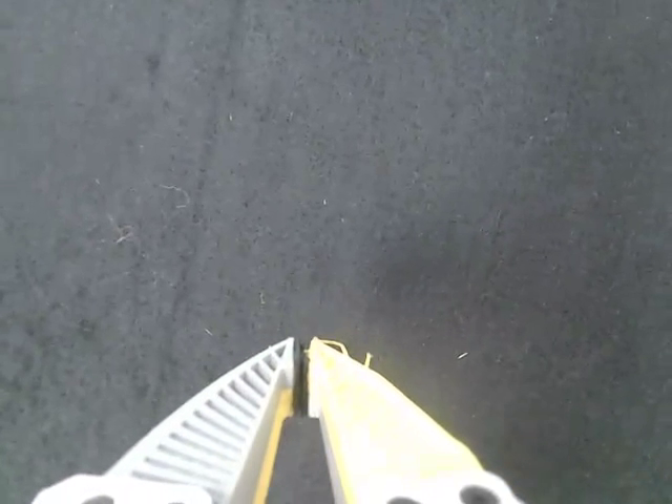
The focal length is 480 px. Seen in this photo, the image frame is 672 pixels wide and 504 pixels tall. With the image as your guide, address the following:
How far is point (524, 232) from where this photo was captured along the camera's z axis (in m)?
0.182

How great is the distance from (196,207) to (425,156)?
0.087 m

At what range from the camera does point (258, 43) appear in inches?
6.84

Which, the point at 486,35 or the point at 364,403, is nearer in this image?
the point at 364,403

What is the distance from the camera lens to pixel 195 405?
0.319 ft

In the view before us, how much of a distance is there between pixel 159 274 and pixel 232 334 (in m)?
0.035

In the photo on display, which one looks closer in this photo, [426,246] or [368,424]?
[368,424]

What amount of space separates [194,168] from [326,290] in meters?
0.066

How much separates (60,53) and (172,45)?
0.041m

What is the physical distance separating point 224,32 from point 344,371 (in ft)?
0.425

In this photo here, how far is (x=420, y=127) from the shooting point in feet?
0.587

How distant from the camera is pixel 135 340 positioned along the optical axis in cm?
17.9

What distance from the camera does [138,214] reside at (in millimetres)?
177

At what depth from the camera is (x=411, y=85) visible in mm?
178

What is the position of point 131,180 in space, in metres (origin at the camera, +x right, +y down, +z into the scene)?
(-0.070, -0.025, 0.175)

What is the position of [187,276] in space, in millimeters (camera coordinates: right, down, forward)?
(-51, 11, 179)

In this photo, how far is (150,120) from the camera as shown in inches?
6.87

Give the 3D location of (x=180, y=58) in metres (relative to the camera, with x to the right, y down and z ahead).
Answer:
(-0.052, -0.069, 0.174)

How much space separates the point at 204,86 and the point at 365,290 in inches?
3.76

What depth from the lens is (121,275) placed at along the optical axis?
17.8 cm

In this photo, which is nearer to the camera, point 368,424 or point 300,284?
point 368,424
